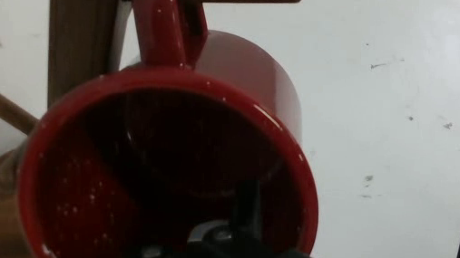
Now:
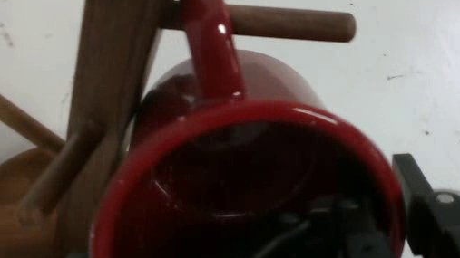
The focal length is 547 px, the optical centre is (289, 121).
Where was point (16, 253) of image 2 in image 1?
[11, 244]
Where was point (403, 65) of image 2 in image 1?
[386, 54]
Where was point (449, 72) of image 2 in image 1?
[432, 60]
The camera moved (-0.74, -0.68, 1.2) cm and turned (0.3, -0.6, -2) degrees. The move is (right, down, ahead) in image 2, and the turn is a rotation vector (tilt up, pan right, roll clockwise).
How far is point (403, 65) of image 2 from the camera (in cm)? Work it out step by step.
Same point in image 1: (386, 54)
Lens distortion: small
With the camera's turn undone = (386, 54) rotated by (-0.3, 0.6, 2) degrees = (394, 60)
Disparity in x = 394 − 403 = -9 px, too small to triangulate
Depth ≈ 60.1 cm
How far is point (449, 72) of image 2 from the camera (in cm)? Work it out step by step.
Same point in image 1: (432, 60)
Lens distortion: small
With the camera's turn undone = (432, 60) rotated by (-0.3, 0.6, 2) degrees = (440, 68)
Disparity in x = 440 − 449 = -9 px, too small to triangulate
Depth ≈ 62.6 cm
